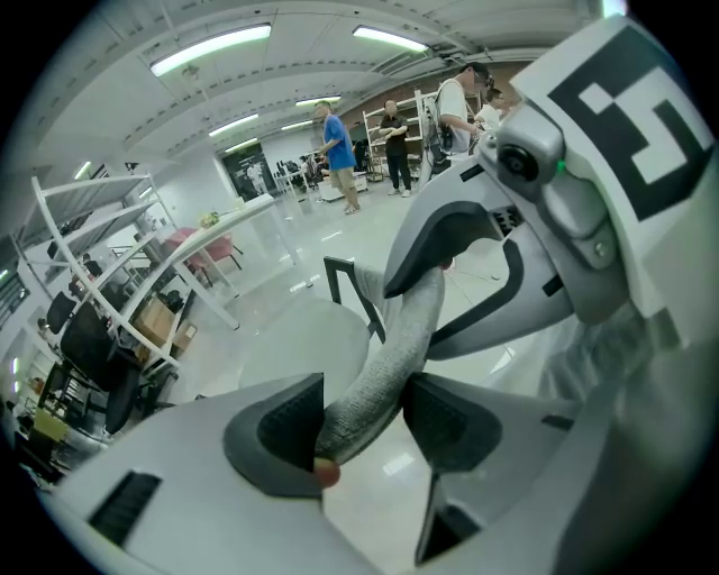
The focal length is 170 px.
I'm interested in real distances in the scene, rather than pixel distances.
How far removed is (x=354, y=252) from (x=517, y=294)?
1.739 metres

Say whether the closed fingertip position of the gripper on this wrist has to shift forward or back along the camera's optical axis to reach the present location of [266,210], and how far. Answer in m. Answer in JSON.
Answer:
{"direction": "forward", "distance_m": 0.842}

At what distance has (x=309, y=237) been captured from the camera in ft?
7.390

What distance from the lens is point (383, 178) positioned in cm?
416.9

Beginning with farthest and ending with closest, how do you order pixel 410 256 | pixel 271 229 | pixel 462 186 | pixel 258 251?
pixel 271 229 > pixel 258 251 > pixel 410 256 > pixel 462 186

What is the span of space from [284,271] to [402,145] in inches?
114.18

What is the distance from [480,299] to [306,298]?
132.1 centimetres

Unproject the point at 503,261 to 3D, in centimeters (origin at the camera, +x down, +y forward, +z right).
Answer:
(-24.7, 121.7, 124.0)

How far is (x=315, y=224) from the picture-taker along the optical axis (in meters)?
2.601

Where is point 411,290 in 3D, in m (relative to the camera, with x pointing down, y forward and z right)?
(0.001, 0.128, 0.039)

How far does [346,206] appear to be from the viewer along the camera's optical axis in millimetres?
2855

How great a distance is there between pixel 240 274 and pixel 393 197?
9.376 ft

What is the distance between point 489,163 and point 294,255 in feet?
4.338

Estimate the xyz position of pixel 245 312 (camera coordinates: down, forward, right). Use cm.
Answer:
(21.8, 138.3, -107.8)

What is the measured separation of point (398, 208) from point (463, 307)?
6.619ft

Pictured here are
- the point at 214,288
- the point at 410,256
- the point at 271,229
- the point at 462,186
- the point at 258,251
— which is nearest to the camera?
the point at 462,186

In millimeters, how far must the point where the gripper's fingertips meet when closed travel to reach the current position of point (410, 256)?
81

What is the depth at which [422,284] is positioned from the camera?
12.5 centimetres

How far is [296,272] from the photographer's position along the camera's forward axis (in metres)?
1.688

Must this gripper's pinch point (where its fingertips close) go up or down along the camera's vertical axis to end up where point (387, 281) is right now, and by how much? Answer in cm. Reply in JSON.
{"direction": "up", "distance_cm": 6.0}

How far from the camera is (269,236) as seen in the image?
273.7 centimetres

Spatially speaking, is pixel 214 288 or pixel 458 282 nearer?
pixel 458 282

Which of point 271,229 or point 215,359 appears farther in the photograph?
point 271,229

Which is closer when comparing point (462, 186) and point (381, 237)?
point (462, 186)

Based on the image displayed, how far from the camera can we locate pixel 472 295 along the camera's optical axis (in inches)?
41.08

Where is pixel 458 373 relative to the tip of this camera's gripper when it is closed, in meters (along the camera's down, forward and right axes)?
(0.392, 0.659, 0.503)

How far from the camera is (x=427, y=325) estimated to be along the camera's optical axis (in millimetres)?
109
